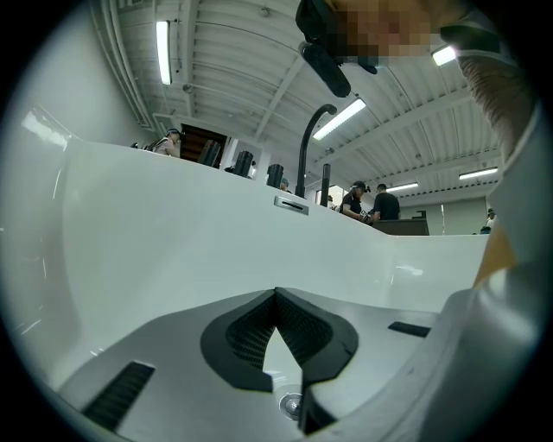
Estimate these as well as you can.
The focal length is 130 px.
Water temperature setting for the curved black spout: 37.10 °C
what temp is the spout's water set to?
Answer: 37.10 °C
How far back from the lens is pixel column 274, row 153?
Answer: 3.21 metres
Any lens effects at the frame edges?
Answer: Yes, fisheye distortion with dark corners
Please give distance of pixel column 327, row 141 from pixel column 181, row 302.
Answer: 3.51 metres
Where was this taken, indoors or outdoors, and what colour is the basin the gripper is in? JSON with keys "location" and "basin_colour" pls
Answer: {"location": "indoors", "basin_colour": "white"}
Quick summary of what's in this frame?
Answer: A wrist-camera view from inside a glossy white basin, with black gripper jaws in front, a drain below, a tall curved black spout at the rim, and people in the background under a ribbed ceiling with strip lights.
